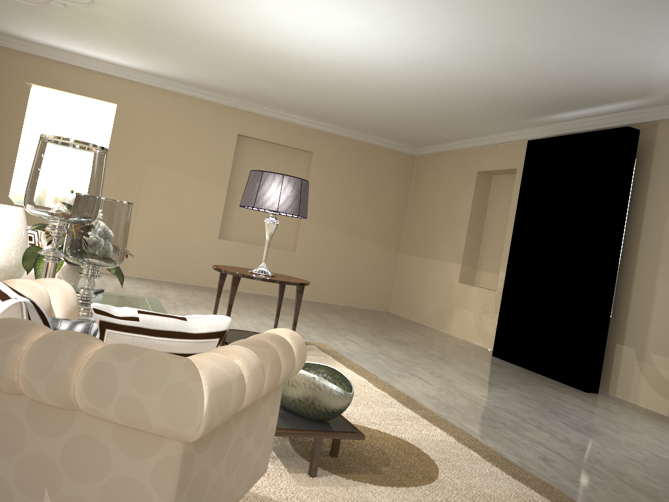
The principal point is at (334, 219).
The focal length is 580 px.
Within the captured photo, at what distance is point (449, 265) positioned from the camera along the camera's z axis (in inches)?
276

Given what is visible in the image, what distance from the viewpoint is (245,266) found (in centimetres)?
734

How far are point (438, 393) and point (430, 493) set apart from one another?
5.35 ft

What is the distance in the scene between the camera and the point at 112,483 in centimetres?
100

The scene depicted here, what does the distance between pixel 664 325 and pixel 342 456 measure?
10.7 feet

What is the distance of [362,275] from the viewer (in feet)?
26.1

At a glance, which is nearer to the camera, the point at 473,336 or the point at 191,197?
the point at 473,336

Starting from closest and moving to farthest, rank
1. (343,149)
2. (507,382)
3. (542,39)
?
(542,39) → (507,382) → (343,149)

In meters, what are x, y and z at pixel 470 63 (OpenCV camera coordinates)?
(1.06, -1.22, 4.49)

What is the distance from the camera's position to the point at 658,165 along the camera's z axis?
462 cm

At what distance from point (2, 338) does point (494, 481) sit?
1859 mm

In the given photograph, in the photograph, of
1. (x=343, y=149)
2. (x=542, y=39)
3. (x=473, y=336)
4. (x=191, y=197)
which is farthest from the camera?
(x=343, y=149)

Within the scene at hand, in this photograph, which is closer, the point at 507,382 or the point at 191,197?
the point at 507,382

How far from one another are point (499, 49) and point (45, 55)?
16.2ft

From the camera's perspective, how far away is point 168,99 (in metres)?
6.92

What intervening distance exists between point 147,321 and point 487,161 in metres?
6.02

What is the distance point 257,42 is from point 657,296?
3804mm

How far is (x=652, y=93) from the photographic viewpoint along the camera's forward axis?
4.44 m

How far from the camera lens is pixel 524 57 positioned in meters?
4.18

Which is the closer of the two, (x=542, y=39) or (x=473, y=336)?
(x=542, y=39)

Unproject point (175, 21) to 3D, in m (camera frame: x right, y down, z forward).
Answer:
(-1.31, -1.64, 4.77)

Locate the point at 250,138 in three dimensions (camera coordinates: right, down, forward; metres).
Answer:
(-1.08, -1.04, 7.46)

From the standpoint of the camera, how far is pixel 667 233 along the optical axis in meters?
4.45
